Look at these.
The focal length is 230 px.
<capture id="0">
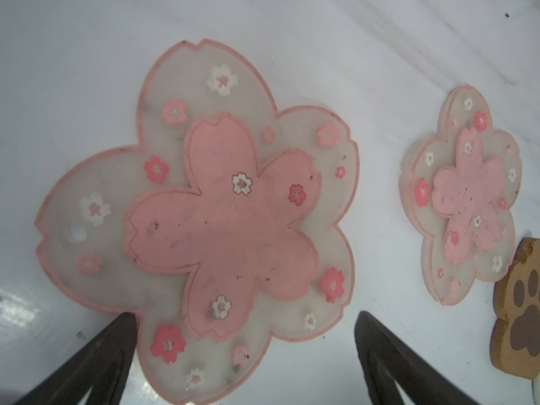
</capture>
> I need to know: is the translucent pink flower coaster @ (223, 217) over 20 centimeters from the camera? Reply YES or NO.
NO
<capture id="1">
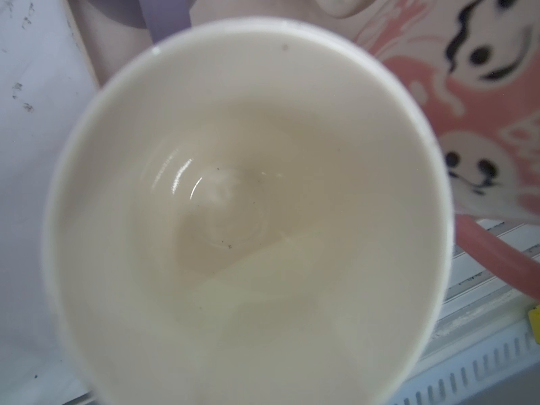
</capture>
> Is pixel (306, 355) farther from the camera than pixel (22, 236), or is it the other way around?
pixel (22, 236)
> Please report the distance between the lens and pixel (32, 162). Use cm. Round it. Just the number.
11
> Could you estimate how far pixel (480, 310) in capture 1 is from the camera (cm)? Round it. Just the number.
21
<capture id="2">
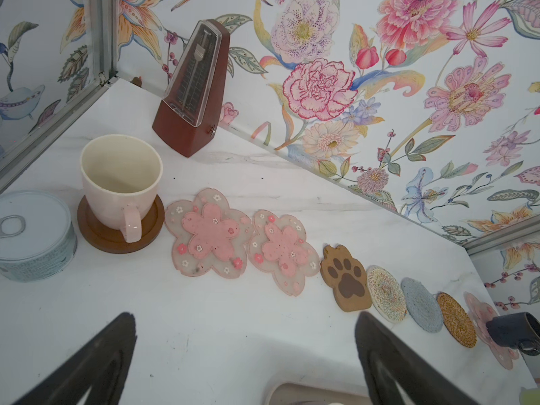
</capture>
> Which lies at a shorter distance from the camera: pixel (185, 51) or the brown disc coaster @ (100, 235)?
brown disc coaster @ (100, 235)
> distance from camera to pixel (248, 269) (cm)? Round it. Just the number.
37
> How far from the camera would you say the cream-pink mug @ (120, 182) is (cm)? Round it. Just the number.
28
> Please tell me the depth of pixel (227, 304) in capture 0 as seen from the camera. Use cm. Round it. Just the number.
11
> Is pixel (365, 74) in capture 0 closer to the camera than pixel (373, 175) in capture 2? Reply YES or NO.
YES
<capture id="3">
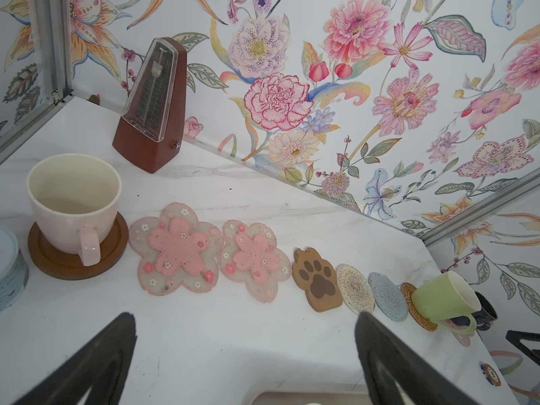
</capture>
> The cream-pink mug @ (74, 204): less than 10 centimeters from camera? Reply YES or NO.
NO
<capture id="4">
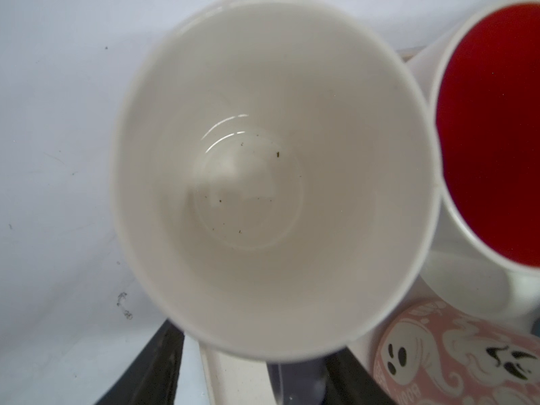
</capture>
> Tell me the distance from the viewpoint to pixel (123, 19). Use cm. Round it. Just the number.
13
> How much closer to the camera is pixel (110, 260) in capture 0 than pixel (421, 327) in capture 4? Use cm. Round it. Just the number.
5
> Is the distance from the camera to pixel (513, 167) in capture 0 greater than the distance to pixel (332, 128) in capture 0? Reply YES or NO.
YES
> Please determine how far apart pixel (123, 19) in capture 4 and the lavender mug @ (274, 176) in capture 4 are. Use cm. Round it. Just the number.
13
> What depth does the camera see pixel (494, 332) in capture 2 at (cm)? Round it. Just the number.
61
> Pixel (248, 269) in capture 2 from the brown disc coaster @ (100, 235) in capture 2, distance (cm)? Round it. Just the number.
22
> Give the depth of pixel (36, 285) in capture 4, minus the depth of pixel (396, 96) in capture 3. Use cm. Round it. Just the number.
-44
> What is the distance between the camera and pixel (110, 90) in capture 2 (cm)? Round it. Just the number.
41
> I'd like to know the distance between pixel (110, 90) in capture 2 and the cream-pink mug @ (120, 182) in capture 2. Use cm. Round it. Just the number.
25
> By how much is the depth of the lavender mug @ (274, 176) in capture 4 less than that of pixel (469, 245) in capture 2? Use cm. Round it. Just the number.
72
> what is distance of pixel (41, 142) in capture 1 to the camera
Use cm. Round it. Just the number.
11
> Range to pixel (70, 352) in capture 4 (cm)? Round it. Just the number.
12
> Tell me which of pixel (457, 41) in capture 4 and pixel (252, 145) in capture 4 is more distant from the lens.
pixel (252, 145) in capture 4
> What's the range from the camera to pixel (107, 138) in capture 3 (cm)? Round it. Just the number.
40
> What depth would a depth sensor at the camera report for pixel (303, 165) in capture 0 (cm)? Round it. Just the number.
13
